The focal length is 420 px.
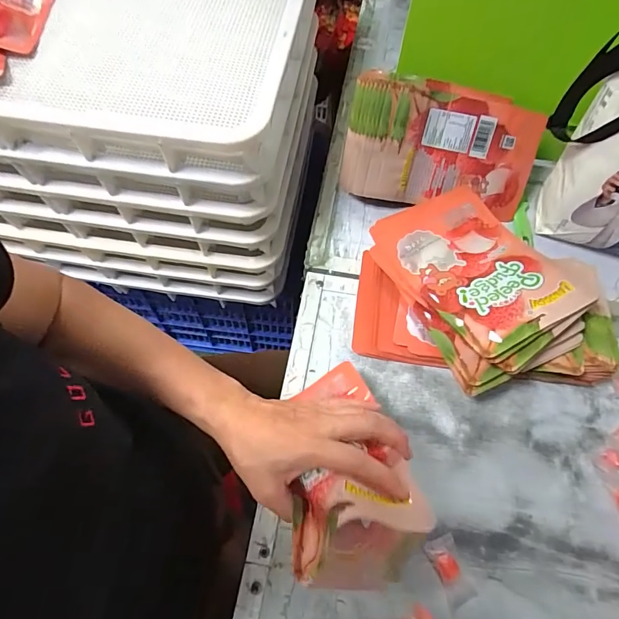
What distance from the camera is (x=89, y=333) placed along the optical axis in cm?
37.9

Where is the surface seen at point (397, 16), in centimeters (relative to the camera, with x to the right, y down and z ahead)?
(18.8, -62.4, 88.6)

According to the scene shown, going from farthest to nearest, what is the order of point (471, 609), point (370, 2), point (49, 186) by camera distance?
point (370, 2) > point (49, 186) > point (471, 609)

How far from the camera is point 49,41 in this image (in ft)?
1.893

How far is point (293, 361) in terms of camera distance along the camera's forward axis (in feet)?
1.761

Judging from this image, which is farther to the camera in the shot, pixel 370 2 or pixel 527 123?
pixel 370 2

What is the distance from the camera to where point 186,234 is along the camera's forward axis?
0.618 meters

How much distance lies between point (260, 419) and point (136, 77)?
492mm

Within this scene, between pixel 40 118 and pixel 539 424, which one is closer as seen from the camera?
pixel 40 118

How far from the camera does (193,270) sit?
72.1 centimetres

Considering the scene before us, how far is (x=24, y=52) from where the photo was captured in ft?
1.818

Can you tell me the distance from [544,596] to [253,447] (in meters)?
0.339

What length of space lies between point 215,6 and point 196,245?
36.0 centimetres

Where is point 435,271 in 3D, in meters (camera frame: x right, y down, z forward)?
(0.163, -0.049, 0.545)

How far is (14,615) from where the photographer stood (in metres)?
0.370

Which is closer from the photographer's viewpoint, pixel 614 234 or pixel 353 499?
pixel 353 499

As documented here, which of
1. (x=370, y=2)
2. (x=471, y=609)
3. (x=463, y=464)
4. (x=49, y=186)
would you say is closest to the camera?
(x=471, y=609)

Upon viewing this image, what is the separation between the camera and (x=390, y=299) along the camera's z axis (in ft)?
1.839

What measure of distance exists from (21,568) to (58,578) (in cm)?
3.3

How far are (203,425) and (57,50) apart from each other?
553 mm

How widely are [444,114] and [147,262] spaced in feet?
1.704

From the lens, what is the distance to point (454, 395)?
1.715 feet

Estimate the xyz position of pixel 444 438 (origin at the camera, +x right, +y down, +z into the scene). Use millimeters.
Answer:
(160, 151, 498)
